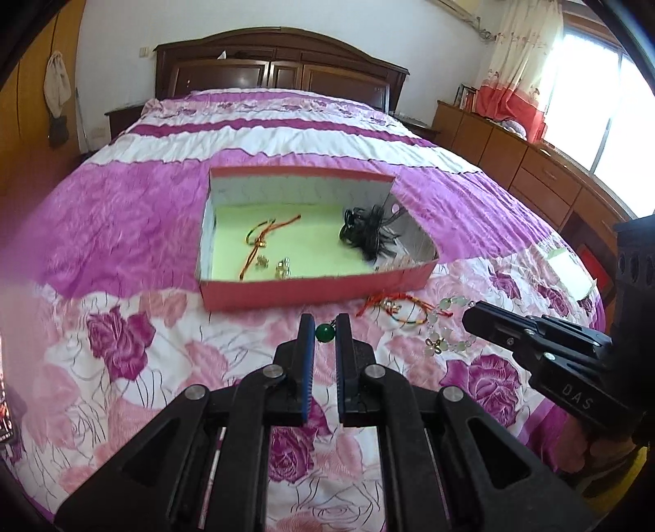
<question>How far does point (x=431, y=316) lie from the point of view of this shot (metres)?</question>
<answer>0.276</answer>
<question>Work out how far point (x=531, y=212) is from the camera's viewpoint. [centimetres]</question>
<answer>66.9</answer>
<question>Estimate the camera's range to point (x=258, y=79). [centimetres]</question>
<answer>143.0</answer>
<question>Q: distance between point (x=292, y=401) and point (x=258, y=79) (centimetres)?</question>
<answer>198.3</answer>
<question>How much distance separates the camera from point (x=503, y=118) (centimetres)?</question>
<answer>142.4</answer>
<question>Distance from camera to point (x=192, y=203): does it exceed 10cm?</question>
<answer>yes</answer>
